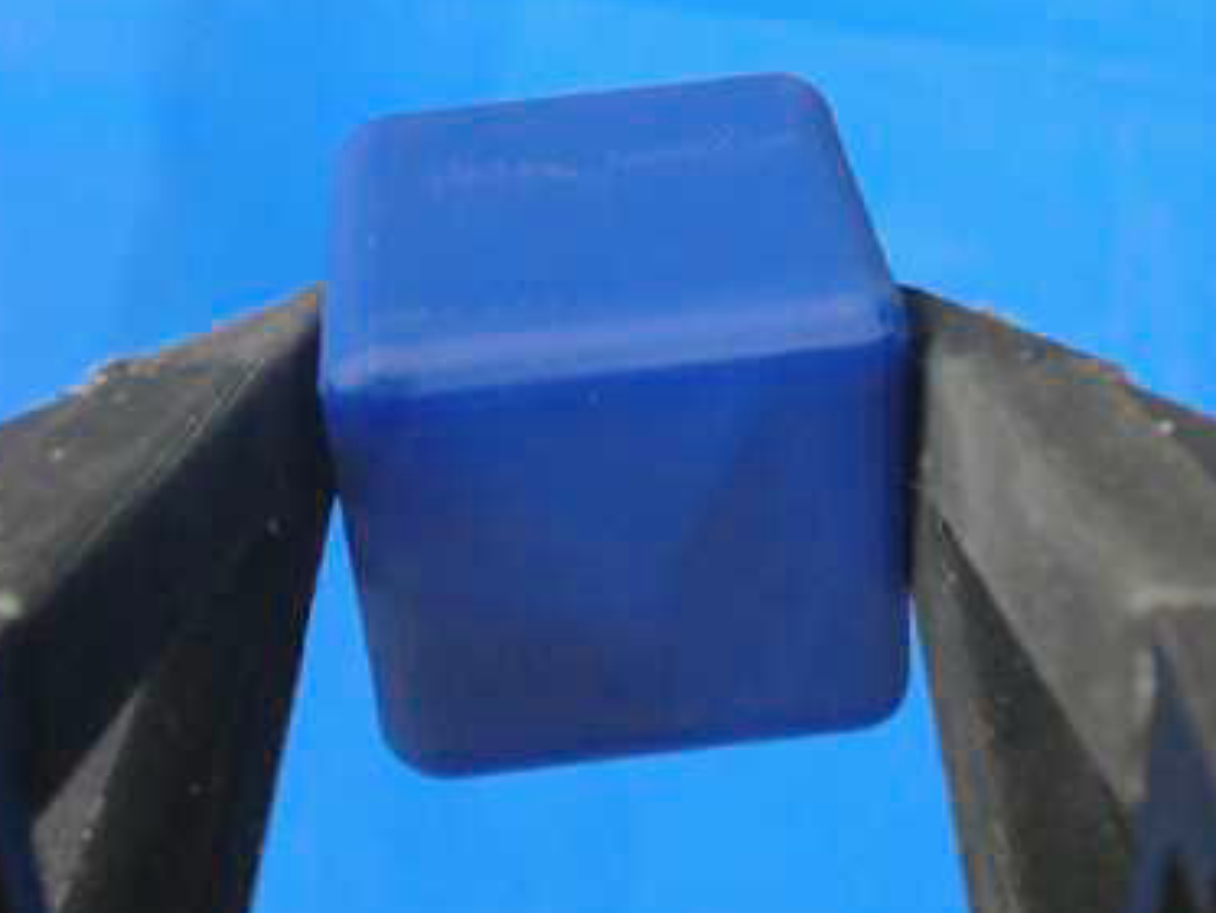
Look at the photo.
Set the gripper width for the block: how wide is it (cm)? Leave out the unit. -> 3.7
